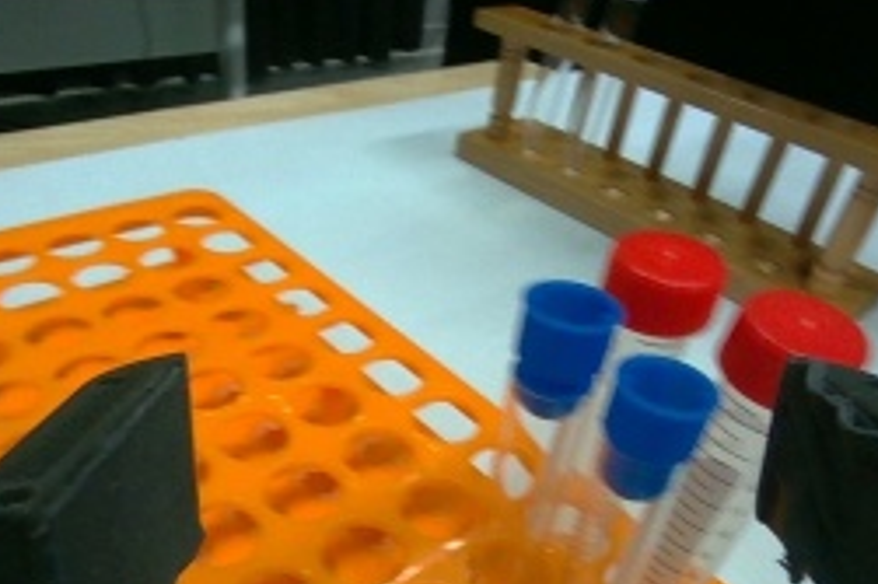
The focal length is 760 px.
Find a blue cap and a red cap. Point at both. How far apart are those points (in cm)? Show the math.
Blue cap: pixel (662, 400), depth: about 11.5 cm
Red cap: pixel (788, 326), depth: about 11.9 cm
Difference in the image plane: about 2.4 cm
Depth difference = 11.9 - 11.5 = 0.4 cm
Distance = sqrt(difference in the image plane^2 + depth difference^2) = sqrt(2.4^2 + 0.4^2) = 2.4 cm
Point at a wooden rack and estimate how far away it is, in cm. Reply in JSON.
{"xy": [617, 190], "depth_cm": 42.2}
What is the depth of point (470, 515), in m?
0.179
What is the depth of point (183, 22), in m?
1.732
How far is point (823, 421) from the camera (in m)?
0.084
